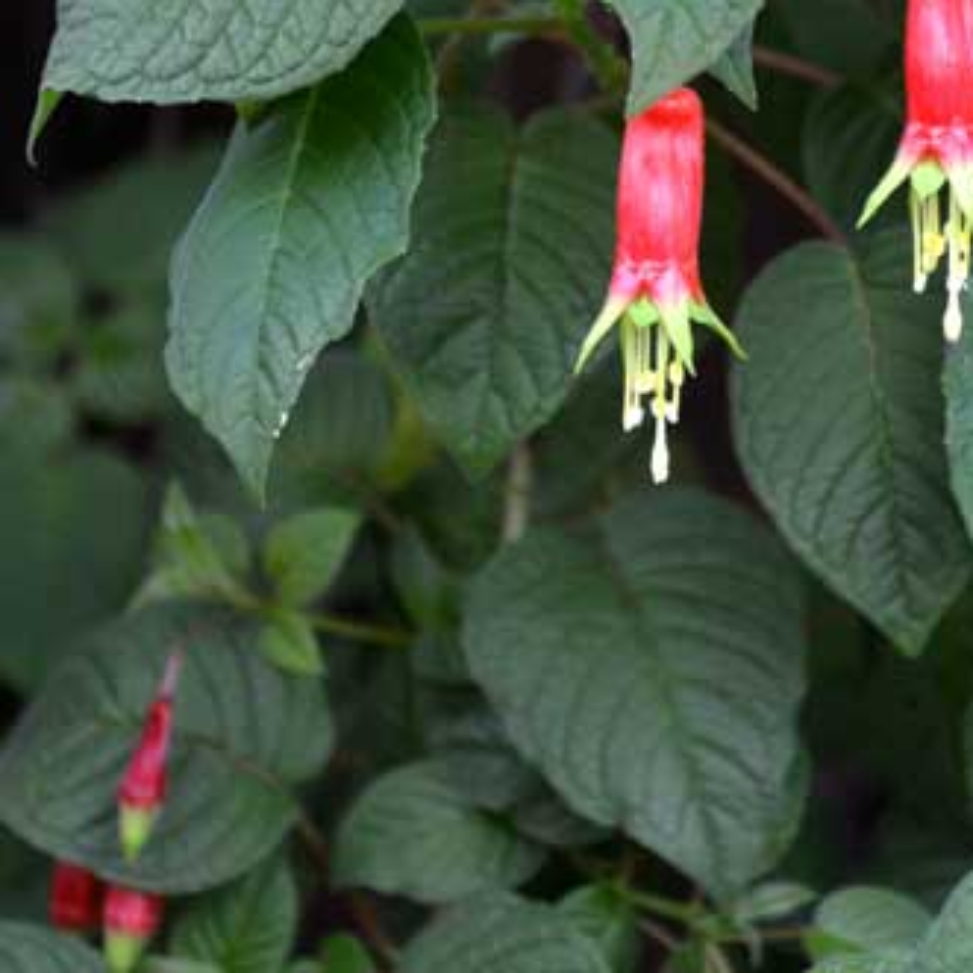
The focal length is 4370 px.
When the small red bud at pixel [148, 768] and the red fuchsia flower at pixel [945, 119] are compared by camera distance, the farther is the small red bud.
At its longest, the small red bud at pixel [148, 768] measures roughly 3.6 cm.
